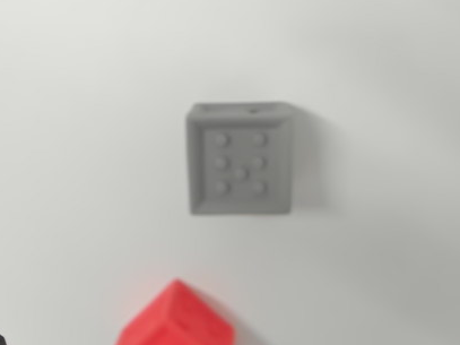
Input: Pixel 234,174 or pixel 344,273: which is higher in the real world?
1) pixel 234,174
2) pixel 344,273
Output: 1) pixel 234,174
